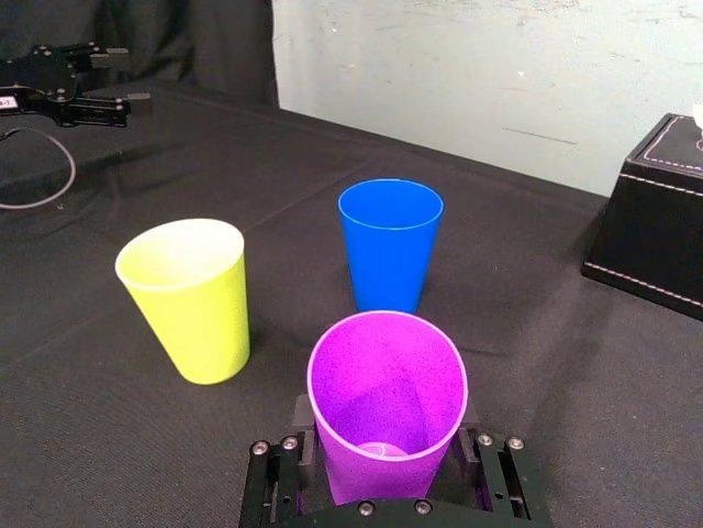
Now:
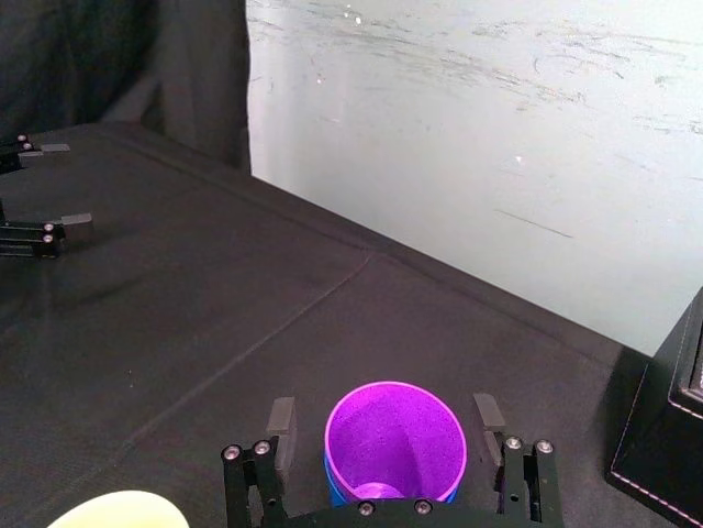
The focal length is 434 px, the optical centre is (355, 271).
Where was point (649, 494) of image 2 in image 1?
[616, 274]
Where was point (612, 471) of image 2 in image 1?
[586, 262]
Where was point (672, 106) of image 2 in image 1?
out of view
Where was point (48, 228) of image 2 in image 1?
[119, 101]
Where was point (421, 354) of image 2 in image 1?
hidden
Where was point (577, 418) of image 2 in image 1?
[561, 241]
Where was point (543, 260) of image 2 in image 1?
[551, 170]
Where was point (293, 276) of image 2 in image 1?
[316, 166]
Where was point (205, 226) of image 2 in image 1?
[239, 140]
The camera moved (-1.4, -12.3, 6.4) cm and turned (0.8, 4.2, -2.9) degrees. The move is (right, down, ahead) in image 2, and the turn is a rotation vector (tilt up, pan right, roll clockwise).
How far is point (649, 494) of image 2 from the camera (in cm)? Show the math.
Match in image 1: (616, 274)
Lens distortion: small
With the camera's turn undone = (616, 274) rotated by (-0.8, -4.2, 2.9) degrees = (574, 292)
Parallax in y = 292 - 494 = -202 px
Pixels from centre = 292 - 271 = 21 px
Depth = (focal length * move down - pixels from centre * move ahead) / parallax = (434 * (-12.3) - 21 * 6.4) / (-202) = (-5338.2 - 134.4) / (-202) = -5472.6 / (-202) = 27.1 cm
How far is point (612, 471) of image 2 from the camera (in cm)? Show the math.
Match in image 1: (586, 262)
Lens distortion: small
With the camera's turn undone = (586, 262) rotated by (-0.8, -4.2, 2.9) degrees = (547, 279)
Parallax in y = 279 - 471 = -192 px
Pixels from centre = 279 - 271 = 8 px
Depth = (focal length * move down - pixels from centre * move ahead) / parallax = (434 * (-12.3) - 8 * 6.4) / (-192) = (-5338.2 - 51.2) / (-192) = -5389.4 / (-192) = 28.1 cm
